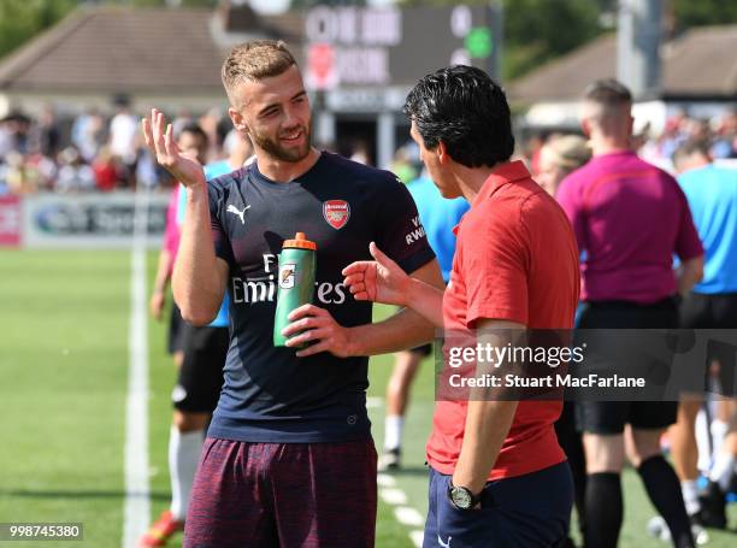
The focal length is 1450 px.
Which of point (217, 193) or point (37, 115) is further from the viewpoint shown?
point (37, 115)

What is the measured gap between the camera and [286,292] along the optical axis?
13.7ft

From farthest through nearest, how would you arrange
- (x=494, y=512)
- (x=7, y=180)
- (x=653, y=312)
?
(x=7, y=180) → (x=653, y=312) → (x=494, y=512)

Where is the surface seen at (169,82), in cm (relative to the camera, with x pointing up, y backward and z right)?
(796, -6019, -829)

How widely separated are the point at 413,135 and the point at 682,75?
2510 inches

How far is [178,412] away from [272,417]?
3.24 meters

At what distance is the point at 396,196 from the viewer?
448cm

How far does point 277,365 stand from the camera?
4.37 m

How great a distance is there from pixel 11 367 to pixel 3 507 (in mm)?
6550

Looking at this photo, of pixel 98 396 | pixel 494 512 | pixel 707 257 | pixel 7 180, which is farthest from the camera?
pixel 7 180

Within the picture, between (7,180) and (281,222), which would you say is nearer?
(281,222)

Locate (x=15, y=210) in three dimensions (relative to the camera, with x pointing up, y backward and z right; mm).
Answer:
(1320, -29922, -7308)

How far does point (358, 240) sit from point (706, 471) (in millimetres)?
5143

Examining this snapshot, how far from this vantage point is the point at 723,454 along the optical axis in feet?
27.4

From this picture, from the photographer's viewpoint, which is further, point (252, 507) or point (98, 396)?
point (98, 396)

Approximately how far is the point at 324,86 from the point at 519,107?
41.6 m

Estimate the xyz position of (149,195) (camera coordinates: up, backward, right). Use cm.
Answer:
(167, -3088, -466)

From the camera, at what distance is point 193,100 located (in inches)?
2325

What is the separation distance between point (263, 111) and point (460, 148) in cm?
72

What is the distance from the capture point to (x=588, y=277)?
21.9 ft

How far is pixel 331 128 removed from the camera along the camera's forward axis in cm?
5234

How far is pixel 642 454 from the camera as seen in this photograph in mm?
6645

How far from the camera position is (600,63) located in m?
73.3
